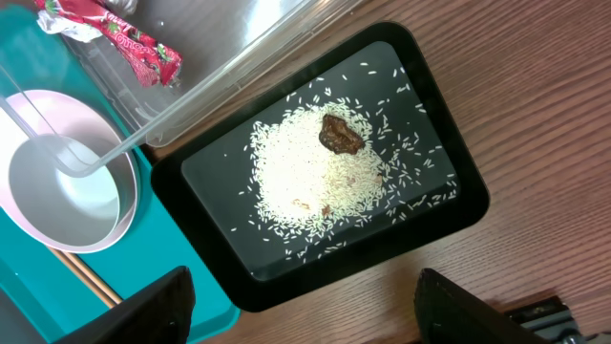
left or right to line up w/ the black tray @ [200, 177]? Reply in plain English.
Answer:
It's left for the black tray @ [200, 177].
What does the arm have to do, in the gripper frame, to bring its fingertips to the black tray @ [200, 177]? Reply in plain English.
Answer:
It's 112 mm left, 74 mm down and 230 mm forward.
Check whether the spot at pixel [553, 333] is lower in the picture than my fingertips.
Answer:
Yes.
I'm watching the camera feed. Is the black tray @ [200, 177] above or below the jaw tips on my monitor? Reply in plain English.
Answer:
The black tray @ [200, 177] appears above the jaw tips in the shot.
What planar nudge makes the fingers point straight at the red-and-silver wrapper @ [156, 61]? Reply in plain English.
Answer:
Move 123 mm left and 47 mm up.
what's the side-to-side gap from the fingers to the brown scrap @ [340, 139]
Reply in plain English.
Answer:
That's 31 mm right.
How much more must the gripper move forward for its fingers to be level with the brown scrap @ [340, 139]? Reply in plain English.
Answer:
About 186 mm, forward only.
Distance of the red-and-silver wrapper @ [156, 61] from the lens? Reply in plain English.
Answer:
Close to 256 mm.
